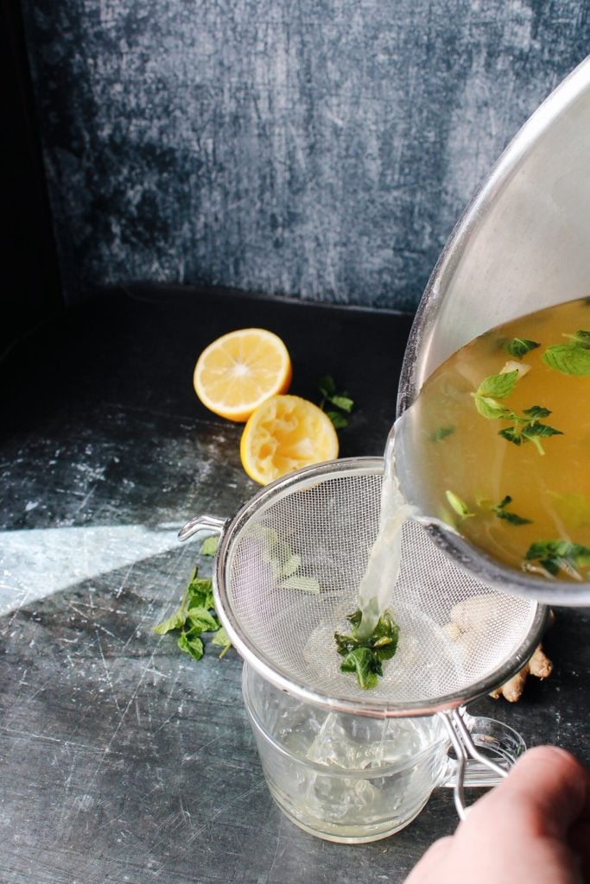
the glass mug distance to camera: 59.2 cm
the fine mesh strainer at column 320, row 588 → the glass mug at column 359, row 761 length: 8.5 cm
